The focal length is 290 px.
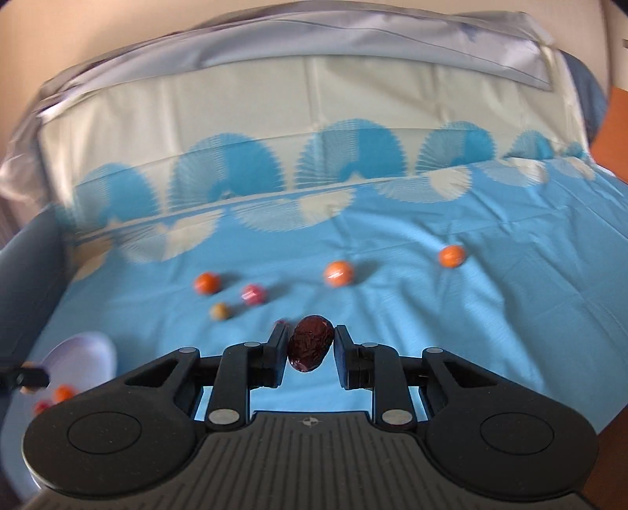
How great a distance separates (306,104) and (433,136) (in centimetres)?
32.1

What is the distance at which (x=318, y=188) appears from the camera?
664 millimetres

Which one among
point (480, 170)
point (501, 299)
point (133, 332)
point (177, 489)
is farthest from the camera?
point (480, 170)

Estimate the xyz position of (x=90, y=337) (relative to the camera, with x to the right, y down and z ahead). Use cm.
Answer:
(-35.0, 11.8, 35.8)

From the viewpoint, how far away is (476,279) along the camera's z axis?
0.375 metres

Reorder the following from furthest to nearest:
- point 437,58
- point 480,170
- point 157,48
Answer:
1. point 480,170
2. point 437,58
3. point 157,48

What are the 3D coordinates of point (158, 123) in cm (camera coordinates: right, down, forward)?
(-34.5, -31.4, 54.4)

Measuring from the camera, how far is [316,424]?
5.6cm

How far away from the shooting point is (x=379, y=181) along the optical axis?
0.651m

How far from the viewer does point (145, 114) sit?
528 millimetres

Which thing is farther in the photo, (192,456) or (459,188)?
(459,188)

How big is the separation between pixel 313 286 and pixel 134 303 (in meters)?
0.321

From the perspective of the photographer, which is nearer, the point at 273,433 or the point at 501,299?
the point at 273,433

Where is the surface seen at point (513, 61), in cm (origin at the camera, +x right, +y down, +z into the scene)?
(57.2, -57.4, 53.5)

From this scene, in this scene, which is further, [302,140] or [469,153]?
[469,153]

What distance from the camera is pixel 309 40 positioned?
0.507 meters

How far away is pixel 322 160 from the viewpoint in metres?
0.641

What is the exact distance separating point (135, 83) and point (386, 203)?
0.633m

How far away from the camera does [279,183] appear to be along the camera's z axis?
0.652 meters

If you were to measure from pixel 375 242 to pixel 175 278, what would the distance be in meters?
0.359

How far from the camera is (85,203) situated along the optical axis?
1.850 feet

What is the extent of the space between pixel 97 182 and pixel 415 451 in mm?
781

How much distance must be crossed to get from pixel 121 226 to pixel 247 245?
366 mm
